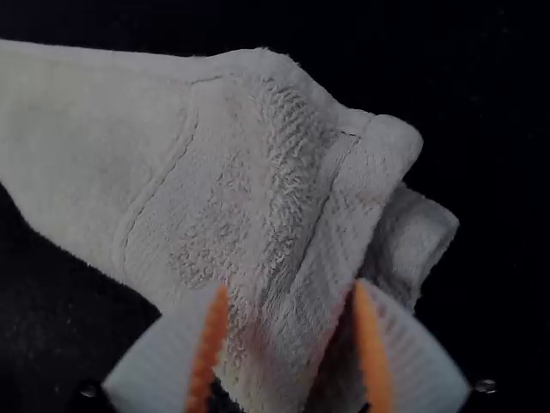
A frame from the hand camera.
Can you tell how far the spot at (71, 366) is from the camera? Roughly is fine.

22cm.

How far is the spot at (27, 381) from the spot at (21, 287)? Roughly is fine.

6cm.

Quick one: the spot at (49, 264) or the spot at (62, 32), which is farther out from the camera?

The spot at (62, 32).

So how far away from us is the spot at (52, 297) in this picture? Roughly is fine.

24cm.

